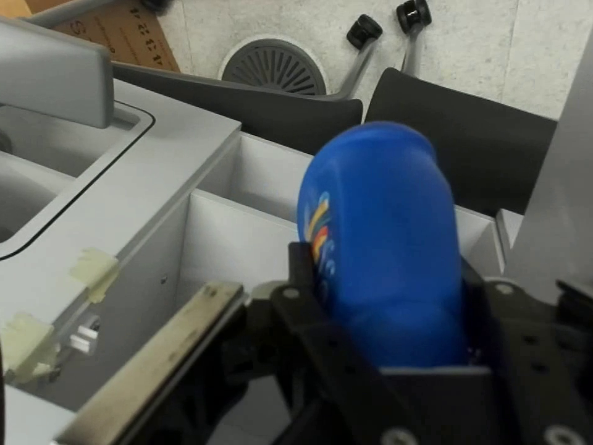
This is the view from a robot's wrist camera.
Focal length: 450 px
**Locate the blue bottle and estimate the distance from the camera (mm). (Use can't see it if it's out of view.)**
x=382, y=209, 142 mm

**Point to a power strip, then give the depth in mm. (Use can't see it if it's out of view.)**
can't see it

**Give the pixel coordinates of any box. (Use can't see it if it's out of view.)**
x=113, y=37

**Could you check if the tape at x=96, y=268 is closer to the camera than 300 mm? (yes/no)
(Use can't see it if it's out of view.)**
yes

